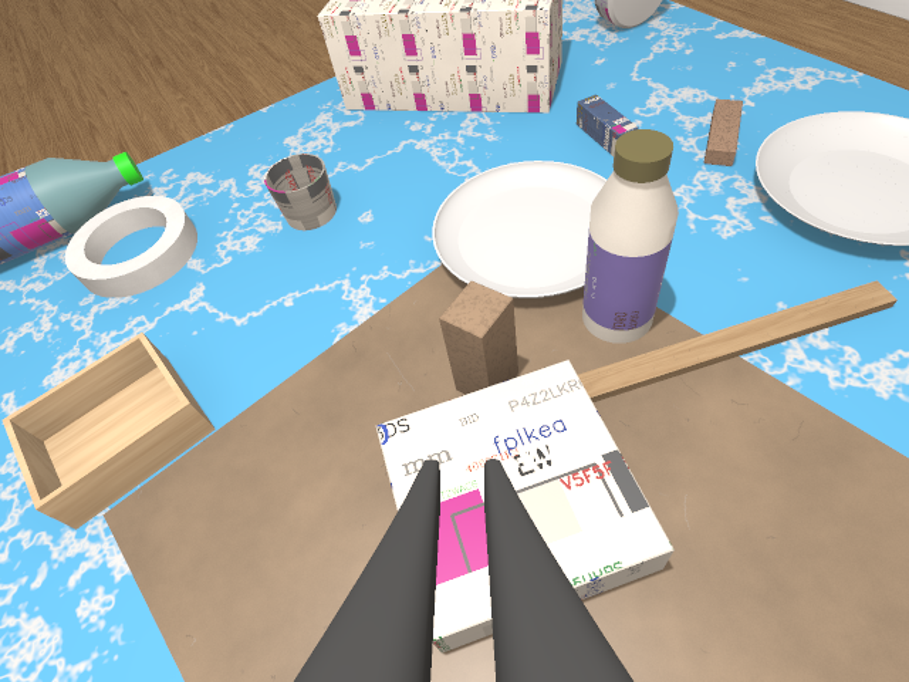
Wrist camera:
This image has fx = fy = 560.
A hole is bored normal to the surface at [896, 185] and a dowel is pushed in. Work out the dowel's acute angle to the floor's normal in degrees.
0 deg.
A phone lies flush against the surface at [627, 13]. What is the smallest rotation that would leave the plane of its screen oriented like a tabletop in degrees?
90 deg.
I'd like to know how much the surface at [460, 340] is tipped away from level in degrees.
90 deg.
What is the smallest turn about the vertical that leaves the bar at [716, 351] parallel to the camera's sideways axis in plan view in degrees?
16 deg.
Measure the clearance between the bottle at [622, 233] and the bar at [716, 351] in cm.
1.7 centimeters.
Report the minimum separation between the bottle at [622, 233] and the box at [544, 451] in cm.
4.9 centimeters.
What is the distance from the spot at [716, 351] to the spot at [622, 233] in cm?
11.9 centimeters.
